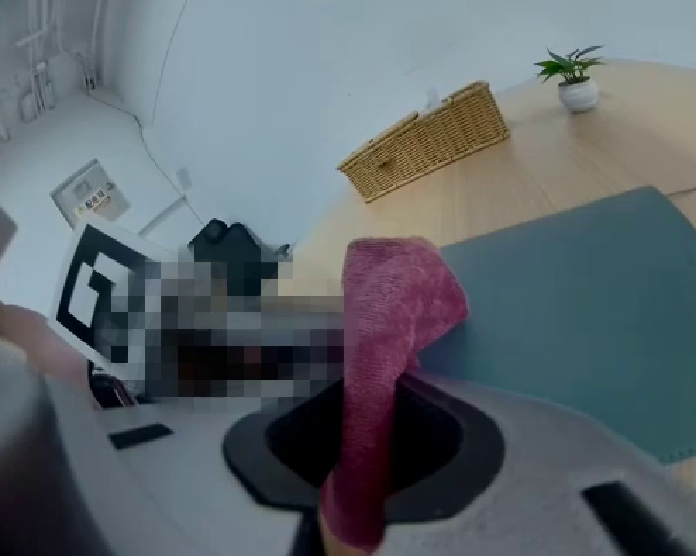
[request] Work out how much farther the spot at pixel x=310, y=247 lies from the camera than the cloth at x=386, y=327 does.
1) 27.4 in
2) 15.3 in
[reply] 2)
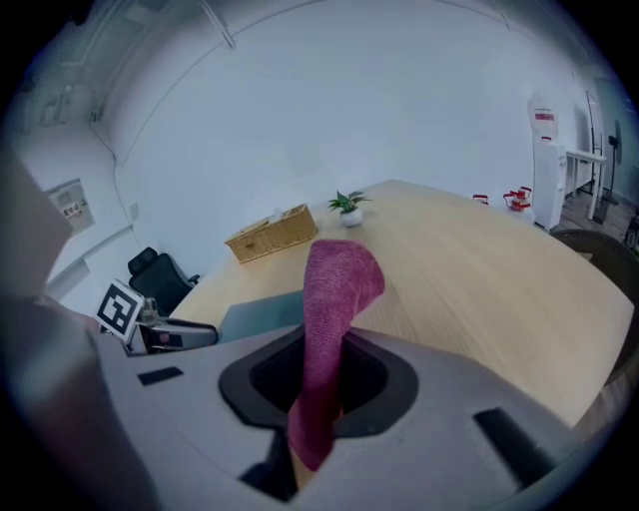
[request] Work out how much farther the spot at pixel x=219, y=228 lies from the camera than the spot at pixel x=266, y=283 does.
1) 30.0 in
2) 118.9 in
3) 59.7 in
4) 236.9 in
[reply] 1)
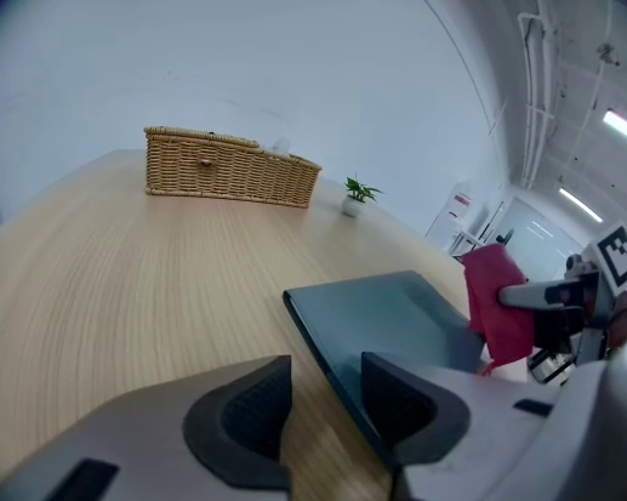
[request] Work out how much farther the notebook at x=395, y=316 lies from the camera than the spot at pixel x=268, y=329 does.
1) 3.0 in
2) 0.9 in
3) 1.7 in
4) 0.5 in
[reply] 3)
